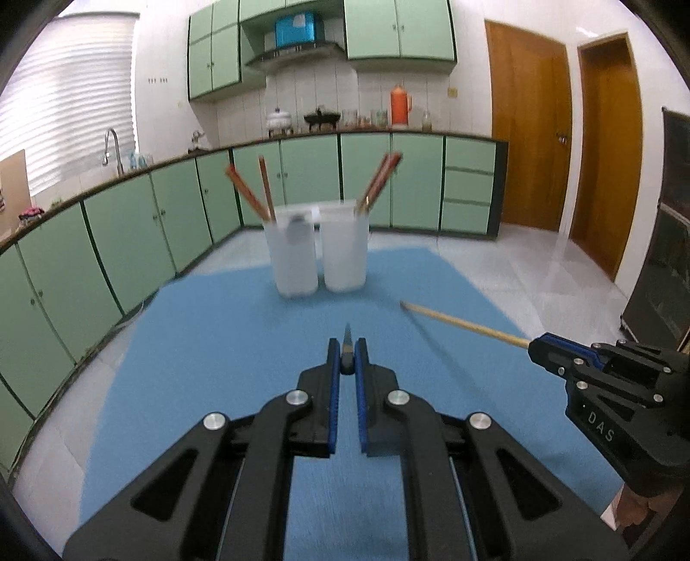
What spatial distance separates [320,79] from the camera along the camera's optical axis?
6.201ft

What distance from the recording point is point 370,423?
0.226 feet

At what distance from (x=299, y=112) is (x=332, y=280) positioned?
92.94 inches

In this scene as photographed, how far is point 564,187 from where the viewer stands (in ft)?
6.02

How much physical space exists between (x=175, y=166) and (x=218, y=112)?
1.43m

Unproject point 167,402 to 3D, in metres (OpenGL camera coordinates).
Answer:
(-0.207, -0.137, -0.232)

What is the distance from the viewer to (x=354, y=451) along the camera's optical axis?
19.8 cm

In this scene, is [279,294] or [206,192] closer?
[279,294]

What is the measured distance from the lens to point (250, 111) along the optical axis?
2.16 m

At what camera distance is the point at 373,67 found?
1.62m

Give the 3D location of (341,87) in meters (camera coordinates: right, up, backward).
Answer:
(-0.048, 1.748, -1.904)

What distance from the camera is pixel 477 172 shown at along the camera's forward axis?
5.170 feet

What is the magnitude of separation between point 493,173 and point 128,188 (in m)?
2.31

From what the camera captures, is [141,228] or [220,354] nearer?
[220,354]

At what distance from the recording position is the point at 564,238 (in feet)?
6.33

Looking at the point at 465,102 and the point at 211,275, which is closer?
the point at 211,275

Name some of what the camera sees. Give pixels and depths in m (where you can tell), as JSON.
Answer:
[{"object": "blue tablecloth", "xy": [241, 328], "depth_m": 0.348}, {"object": "black chopstick", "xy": [347, 342]}]

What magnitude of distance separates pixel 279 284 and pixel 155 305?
0.26 meters
